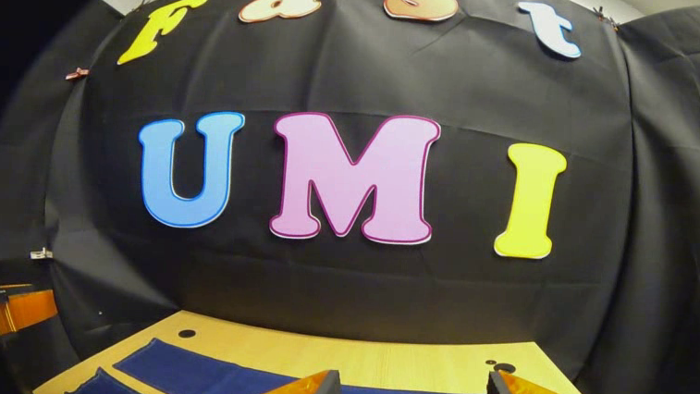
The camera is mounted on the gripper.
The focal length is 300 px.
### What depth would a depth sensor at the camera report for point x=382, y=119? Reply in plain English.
The camera is separated from point x=382, y=119 by 58.3 centimetres.

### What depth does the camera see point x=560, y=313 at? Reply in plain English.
Point x=560, y=313 appears at a camera distance of 58.5 centimetres.

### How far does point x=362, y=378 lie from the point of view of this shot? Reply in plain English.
The camera's distance to point x=362, y=378 comes out to 47.8 centimetres.

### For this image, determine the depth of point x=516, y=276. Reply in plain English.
Along the camera's viewing axis, point x=516, y=276 is 58.5 centimetres out.

